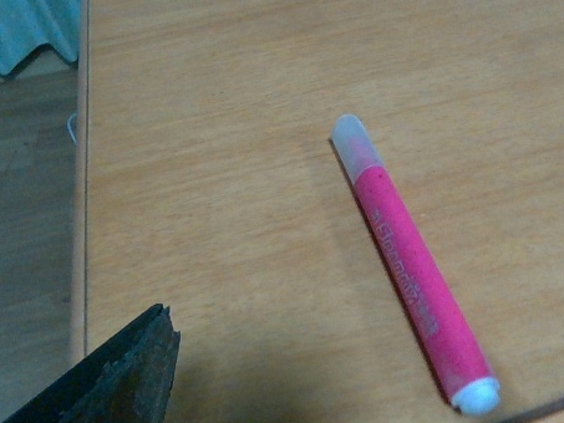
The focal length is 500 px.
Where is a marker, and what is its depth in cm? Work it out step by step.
Location: (413, 263)
Opposite edges: (391, 276), (431, 256)
Apparent span = √((431 - 391)² + (276 - 256)²) = 45 px
Actual span ≈ 1.5 cm
Depth = focal length × actual span / apparent span = 500 × 1.5 / 45 = 16.7 cm
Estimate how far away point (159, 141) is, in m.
0.23
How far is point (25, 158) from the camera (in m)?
1.01
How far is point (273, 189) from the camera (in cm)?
20.9
